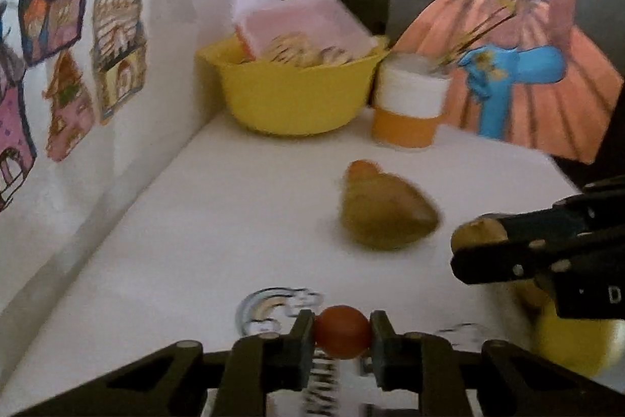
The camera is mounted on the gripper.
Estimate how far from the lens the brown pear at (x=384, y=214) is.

24.4cm.

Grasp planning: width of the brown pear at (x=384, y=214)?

Somewhere near 6.5cm.

